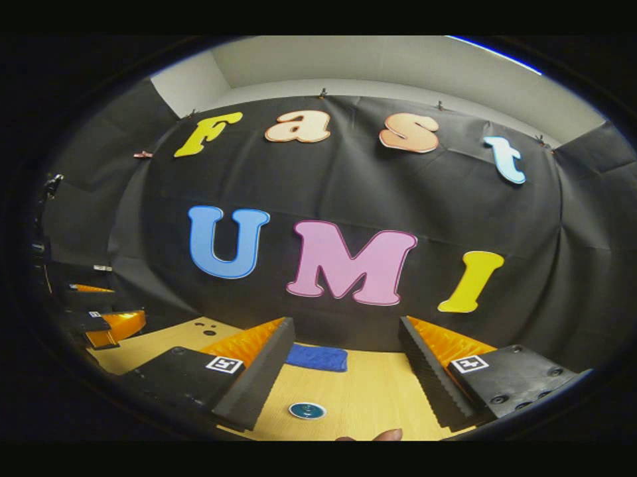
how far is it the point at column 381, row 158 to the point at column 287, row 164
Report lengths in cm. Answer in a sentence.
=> It's about 29.4 cm.
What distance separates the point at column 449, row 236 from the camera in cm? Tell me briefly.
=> Roughly 51.6 cm.
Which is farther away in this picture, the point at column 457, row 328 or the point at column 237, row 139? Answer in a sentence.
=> The more distant is the point at column 237, row 139.
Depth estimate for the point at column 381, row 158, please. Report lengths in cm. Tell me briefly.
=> 54.9 cm.
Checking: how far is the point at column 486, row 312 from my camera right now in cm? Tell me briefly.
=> Around 49.2 cm.
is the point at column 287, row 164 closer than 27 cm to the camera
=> no
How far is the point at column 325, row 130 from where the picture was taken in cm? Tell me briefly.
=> 58.6 cm from the camera.
